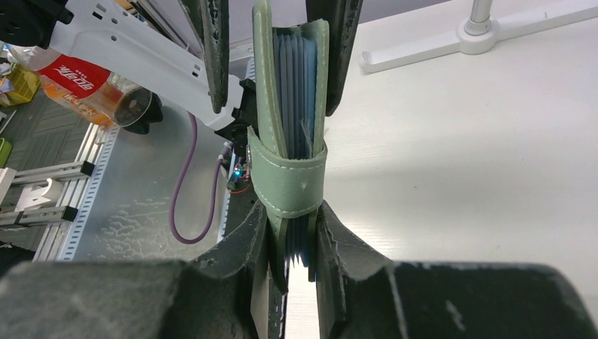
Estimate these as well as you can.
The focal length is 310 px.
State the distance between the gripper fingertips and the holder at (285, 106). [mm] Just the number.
64
